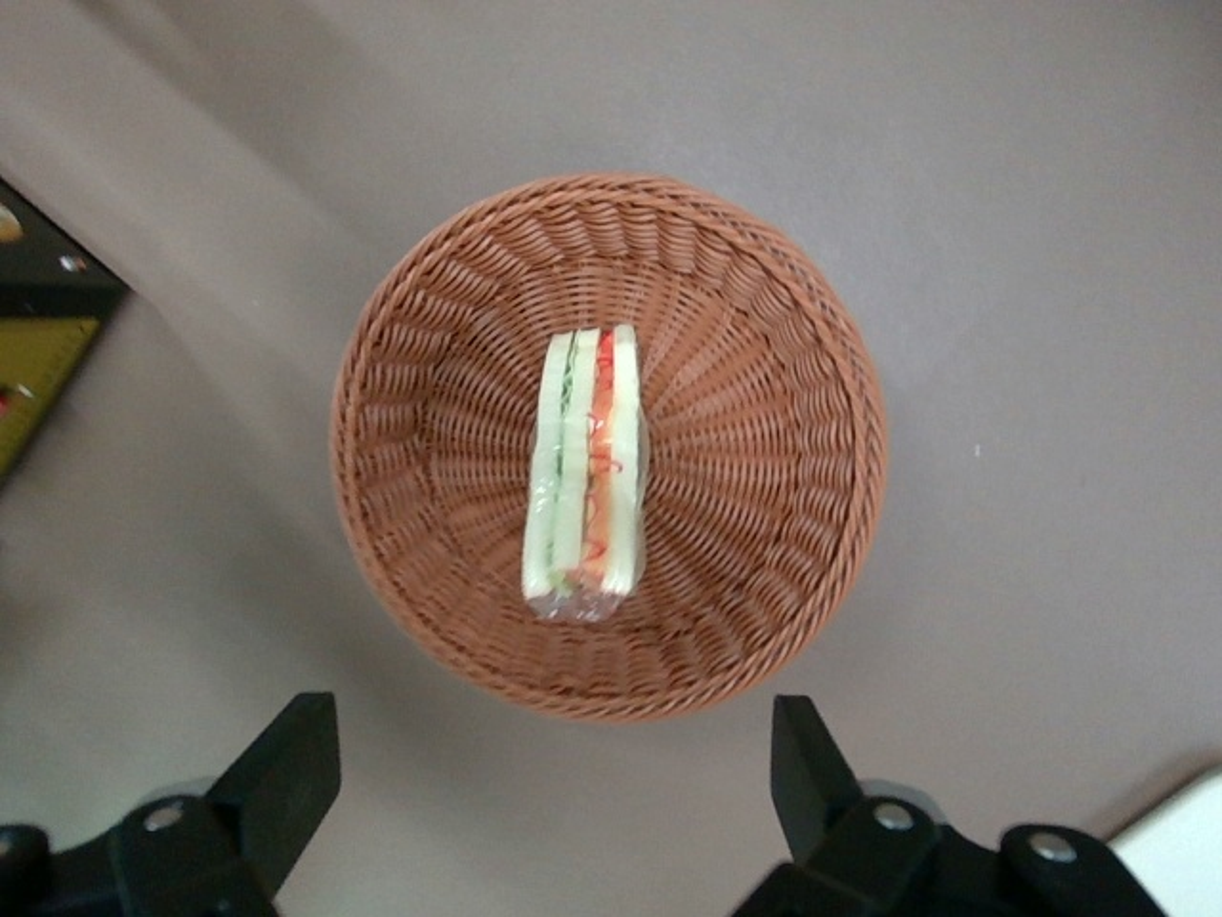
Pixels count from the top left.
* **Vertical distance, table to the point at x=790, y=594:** 3.7 centimeters
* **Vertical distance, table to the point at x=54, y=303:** 5.4 centimeters
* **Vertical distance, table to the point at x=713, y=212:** 5.0 centimeters
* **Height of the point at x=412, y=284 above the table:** 5.4 centimeters
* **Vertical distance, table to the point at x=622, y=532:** 10.6 centimeters
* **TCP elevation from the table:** 28.3 centimeters
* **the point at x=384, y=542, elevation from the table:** 4.4 centimeters
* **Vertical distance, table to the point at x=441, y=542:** 1.6 centimeters
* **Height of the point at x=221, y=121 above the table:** 0.0 centimeters
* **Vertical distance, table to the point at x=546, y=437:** 7.6 centimeters
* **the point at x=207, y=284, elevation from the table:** 0.0 centimeters
